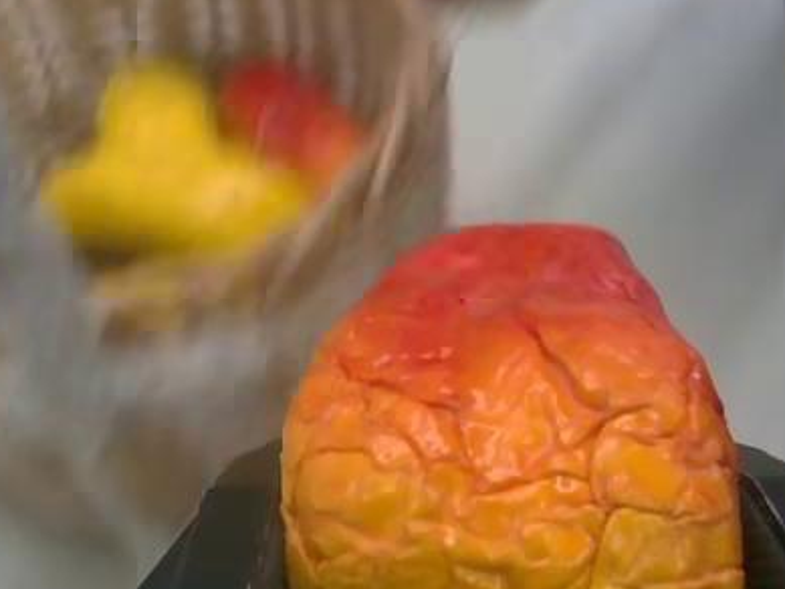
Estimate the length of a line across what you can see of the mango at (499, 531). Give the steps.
True size ≈ 4.0 cm
Opposite edges: (285, 531), (741, 531)
Size in pixels = 741 - 285 = 456 px
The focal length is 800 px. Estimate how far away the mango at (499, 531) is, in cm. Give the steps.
Depth = focal length × true size / size in pixels = 800 × 4.0 / 456 = 7.0 cm
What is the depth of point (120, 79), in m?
0.281
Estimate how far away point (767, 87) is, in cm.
31.6
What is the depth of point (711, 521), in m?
0.067
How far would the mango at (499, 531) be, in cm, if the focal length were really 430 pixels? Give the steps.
Depth = focal length × true size / size in pixels = 430 × 4.0 / 456 = 3.8 cm
